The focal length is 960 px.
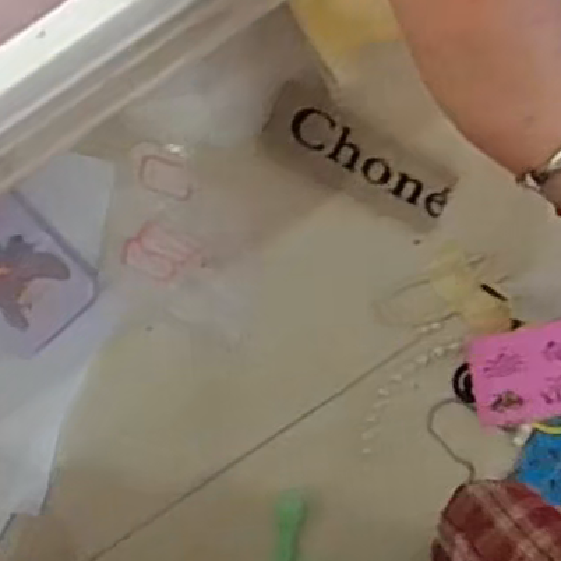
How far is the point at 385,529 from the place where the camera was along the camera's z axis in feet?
2.00

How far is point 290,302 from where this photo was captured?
59.2 cm

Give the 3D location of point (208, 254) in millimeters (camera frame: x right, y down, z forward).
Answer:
(-43, -15, 587)

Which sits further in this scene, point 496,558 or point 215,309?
point 215,309

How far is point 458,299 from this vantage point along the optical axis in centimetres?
59.5

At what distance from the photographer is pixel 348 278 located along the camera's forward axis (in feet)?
1.93

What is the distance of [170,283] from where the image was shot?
59.1 cm

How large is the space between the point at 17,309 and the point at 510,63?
34.8 cm

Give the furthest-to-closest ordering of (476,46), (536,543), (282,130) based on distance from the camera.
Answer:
(282,130)
(536,543)
(476,46)

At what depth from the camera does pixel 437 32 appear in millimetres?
317

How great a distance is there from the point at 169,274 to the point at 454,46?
0.31m

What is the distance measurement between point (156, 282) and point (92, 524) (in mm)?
163

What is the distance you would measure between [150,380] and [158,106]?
0.544 ft

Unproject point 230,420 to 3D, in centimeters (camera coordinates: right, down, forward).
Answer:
(-3.1, 8.8, 60.3)

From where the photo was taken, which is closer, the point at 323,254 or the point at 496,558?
the point at 496,558

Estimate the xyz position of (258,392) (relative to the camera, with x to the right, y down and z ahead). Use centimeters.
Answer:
(-1.3, 7.1, 60.0)

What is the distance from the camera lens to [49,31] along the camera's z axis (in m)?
0.30

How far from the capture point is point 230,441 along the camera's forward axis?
605 mm

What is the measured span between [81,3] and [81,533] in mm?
406

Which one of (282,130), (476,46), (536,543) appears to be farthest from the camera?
(282,130)

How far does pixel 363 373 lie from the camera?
0.60m

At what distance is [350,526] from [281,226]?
19.8 cm

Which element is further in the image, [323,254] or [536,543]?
[323,254]
